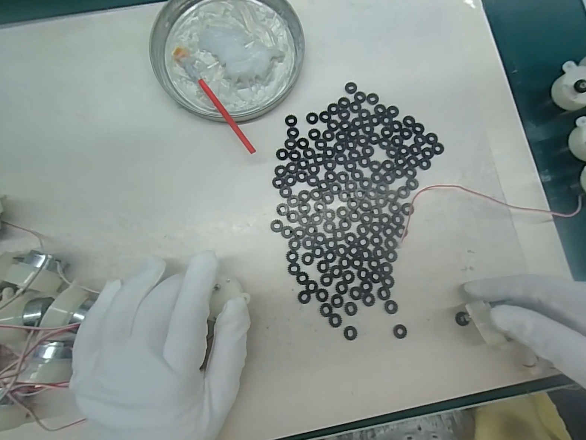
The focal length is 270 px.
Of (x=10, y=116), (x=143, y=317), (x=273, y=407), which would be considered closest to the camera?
(x=143, y=317)

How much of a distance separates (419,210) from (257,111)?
0.165m

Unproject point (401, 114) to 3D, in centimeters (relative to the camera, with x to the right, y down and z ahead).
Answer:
(9.7, -9.4, 24.4)

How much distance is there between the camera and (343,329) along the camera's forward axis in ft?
0.711

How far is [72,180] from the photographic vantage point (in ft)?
0.748

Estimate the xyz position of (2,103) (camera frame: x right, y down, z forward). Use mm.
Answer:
(-254, -102, 240)

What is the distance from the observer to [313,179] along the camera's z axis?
23.5cm

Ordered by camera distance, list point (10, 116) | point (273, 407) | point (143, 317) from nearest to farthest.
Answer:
point (143, 317), point (273, 407), point (10, 116)

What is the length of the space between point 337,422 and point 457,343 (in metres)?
0.112

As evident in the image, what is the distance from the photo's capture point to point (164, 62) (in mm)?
245

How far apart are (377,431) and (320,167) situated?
9.52 inches

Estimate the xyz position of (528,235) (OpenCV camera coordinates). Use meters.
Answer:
(0.197, 0.013, 0.230)

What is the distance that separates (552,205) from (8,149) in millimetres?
466

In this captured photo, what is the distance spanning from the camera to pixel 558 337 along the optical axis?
165 mm

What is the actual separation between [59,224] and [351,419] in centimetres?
28.1

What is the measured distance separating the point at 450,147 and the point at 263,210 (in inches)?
6.81

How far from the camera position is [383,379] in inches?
8.34

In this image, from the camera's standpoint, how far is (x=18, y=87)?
242 mm

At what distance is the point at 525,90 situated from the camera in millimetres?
247

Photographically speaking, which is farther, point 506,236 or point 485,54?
point 485,54

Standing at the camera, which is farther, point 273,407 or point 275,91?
point 275,91

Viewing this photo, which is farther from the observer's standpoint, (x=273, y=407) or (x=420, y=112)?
(x=420, y=112)

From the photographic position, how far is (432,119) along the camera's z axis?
0.243 m
